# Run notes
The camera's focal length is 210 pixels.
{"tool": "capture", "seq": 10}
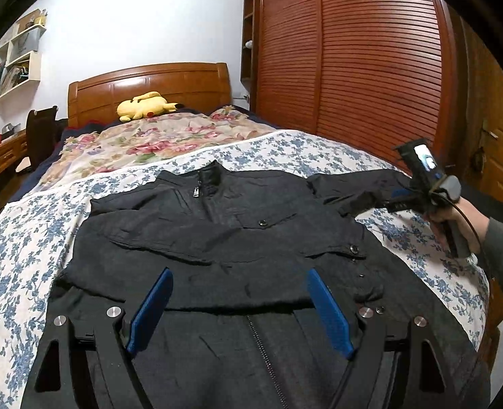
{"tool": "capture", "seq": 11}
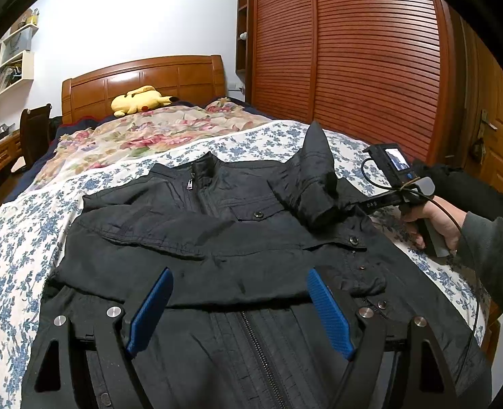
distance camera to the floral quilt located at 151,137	820 millimetres.
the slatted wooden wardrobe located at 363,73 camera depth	655 millimetres.
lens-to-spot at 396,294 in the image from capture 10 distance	209 millimetres.
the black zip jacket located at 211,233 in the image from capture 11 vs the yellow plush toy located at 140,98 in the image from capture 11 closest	The black zip jacket.
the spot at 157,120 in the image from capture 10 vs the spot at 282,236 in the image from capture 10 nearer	The spot at 282,236 in the image from capture 10.
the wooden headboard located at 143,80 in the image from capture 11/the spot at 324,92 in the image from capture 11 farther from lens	The wooden headboard located at 143,80 in the image from capture 11.
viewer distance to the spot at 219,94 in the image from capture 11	1655 millimetres.
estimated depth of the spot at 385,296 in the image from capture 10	211 millimetres.
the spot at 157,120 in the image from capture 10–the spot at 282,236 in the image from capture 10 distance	1302 millimetres.
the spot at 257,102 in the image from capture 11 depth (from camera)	1435 millimetres.
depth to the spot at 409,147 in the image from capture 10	272 millimetres.
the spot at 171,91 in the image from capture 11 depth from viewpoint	1440 millimetres.
